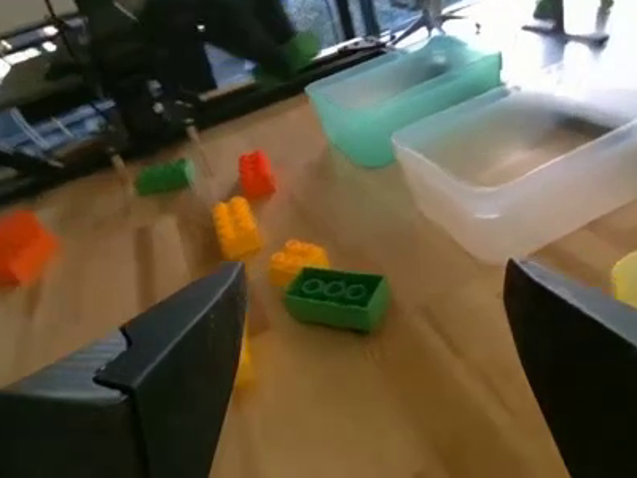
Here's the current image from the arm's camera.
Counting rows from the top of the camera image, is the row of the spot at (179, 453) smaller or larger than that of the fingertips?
larger

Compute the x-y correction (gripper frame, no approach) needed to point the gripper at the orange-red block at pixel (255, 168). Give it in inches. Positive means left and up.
3.6, -4.3

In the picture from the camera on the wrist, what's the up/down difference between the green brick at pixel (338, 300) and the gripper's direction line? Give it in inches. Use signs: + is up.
-5.0

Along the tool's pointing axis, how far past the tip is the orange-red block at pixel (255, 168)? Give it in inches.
16.3

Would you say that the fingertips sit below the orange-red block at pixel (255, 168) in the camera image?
yes

